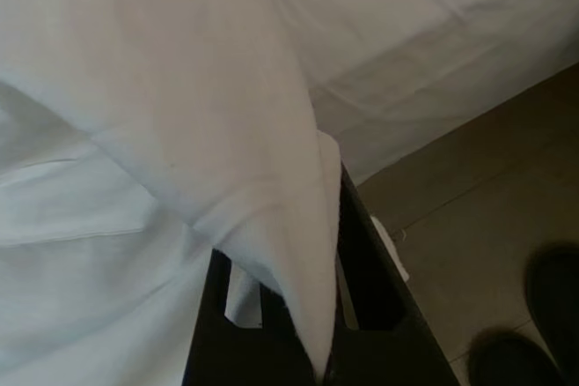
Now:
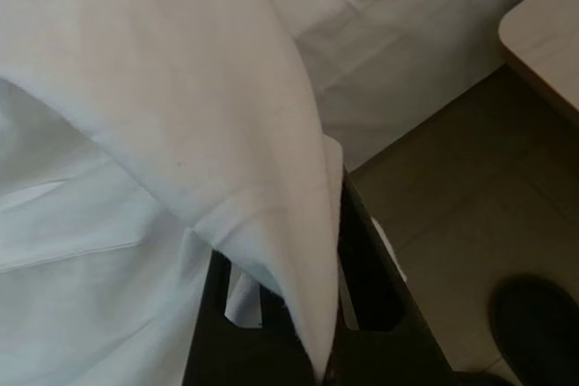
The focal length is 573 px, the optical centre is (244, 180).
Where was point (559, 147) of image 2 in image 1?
out of view
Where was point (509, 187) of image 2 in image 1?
[567, 153]
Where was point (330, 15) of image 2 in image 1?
[433, 24]
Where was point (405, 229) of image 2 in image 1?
[452, 185]
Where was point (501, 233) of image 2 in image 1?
[549, 200]
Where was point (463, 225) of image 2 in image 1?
[512, 187]
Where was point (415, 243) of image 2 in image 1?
[460, 200]
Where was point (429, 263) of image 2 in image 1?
[472, 221]
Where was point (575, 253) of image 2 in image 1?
out of view
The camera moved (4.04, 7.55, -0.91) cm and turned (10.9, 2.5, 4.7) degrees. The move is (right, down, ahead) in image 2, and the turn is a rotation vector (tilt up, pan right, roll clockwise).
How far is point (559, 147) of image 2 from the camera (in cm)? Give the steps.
In image 1: out of view, so can't triangulate
Depth by eye ≈ 88.1 cm
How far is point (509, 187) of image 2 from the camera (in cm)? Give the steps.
In image 1: (567, 153)
Lens distortion: small
Without the rotation = (567, 153) rotated by (-10.9, -2.5, -4.7) degrees = (537, 237)
Shift in y = 237 − 187 = 50 px
Pixels from centre = 237 − 180 = 57 px
Depth = (focal length × move down − pixels from centre × move ahead) ÷ shift = (573 × 7.55 − 57 × (-0.91)) ÷ 50 = (4326.15 − (-51.87)) ÷ 50 = 4378.02 ÷ 50 = 87.6 cm
